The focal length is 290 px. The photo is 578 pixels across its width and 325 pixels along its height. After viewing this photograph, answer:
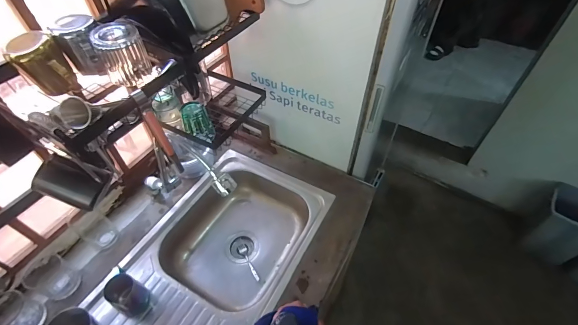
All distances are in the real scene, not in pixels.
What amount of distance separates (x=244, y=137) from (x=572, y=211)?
5.388 ft

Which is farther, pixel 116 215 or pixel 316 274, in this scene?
pixel 116 215

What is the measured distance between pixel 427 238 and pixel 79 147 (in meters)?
1.774

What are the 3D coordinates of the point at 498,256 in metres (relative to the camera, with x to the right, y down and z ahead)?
(1.207, 0.543, 1.698)

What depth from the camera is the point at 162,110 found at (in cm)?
80.0

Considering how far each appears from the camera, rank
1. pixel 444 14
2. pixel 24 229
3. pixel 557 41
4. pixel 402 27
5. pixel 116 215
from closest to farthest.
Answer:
1. pixel 402 27
2. pixel 24 229
3. pixel 116 215
4. pixel 557 41
5. pixel 444 14

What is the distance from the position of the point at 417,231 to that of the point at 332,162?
106.9 cm

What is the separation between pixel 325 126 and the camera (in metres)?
0.921

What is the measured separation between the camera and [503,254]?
1.708 meters

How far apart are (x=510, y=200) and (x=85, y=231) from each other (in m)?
2.155

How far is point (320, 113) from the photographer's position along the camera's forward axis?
0.891 metres

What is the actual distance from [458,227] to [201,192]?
159.2cm

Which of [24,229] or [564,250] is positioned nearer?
[24,229]

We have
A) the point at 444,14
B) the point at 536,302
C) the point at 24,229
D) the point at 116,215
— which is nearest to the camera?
the point at 24,229

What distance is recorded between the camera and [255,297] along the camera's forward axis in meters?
0.857

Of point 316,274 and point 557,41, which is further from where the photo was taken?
point 557,41

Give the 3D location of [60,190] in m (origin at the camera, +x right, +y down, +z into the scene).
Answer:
(-0.444, 0.054, 0.573)

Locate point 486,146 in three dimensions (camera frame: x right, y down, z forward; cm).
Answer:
(117.8, -9.6, 175.6)

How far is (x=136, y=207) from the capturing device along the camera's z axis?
0.916m

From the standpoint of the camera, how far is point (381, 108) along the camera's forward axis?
77.9 centimetres

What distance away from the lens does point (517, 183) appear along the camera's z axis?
69.22 inches

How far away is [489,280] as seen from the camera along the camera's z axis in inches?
64.42

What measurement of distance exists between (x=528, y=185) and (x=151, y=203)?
6.436 ft
